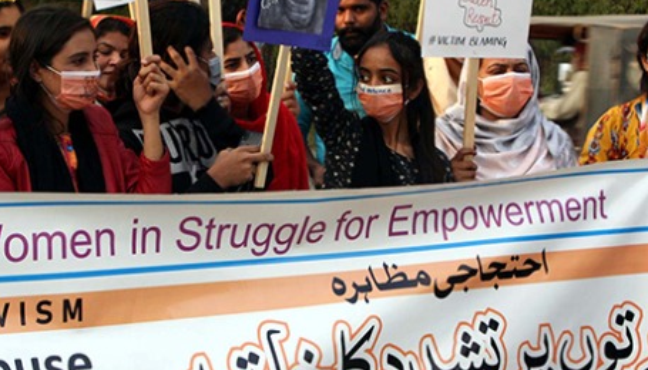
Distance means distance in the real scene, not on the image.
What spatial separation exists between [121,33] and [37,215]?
197 cm

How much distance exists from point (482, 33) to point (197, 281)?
57.1 inches

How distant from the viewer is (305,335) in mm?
3374

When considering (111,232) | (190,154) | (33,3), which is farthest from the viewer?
(33,3)

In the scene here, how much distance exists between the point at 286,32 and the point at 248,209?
27.9 inches

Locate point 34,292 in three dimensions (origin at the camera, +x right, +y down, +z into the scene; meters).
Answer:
(-0.68, 0.25, 3.15)

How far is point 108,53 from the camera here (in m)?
5.01

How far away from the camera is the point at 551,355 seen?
11.8ft

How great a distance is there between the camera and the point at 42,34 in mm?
3811

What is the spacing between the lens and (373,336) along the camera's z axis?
3.44 meters

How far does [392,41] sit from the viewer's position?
14.2ft

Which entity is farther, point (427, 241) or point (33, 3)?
point (33, 3)

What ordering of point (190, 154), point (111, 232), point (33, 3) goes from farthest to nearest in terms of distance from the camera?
1. point (33, 3)
2. point (190, 154)
3. point (111, 232)

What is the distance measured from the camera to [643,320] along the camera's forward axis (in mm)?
3687

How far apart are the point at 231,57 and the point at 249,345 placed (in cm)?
154

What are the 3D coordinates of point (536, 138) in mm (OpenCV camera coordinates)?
(798, -175, 5106)

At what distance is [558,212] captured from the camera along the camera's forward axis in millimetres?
3695

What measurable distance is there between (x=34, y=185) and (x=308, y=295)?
84 centimetres

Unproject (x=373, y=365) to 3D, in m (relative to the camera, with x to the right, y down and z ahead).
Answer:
(0.13, 0.46, 3.43)

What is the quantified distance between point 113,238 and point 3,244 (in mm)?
265

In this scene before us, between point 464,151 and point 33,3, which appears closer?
point 464,151

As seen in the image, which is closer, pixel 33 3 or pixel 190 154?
pixel 190 154

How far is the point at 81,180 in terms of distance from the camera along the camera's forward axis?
379 cm
